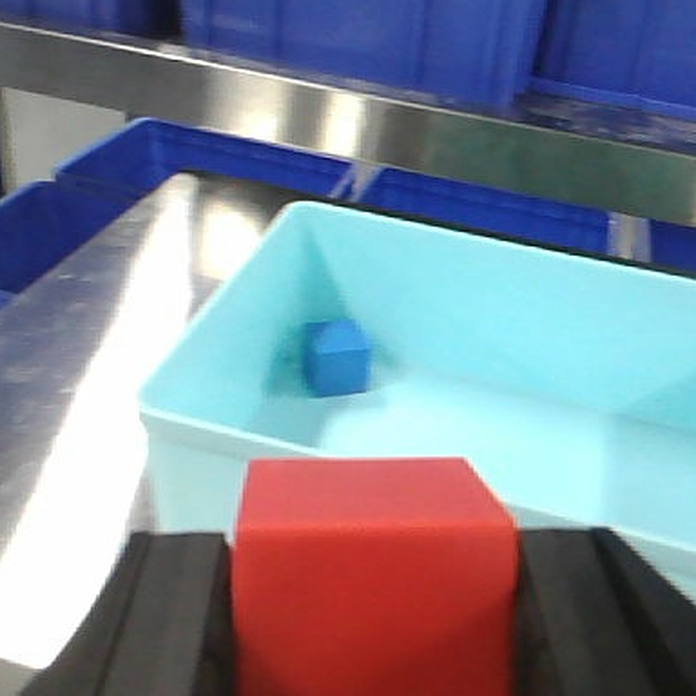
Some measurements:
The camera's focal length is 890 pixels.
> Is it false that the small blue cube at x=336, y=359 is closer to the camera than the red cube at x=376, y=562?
Yes
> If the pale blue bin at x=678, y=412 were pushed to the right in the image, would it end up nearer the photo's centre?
No
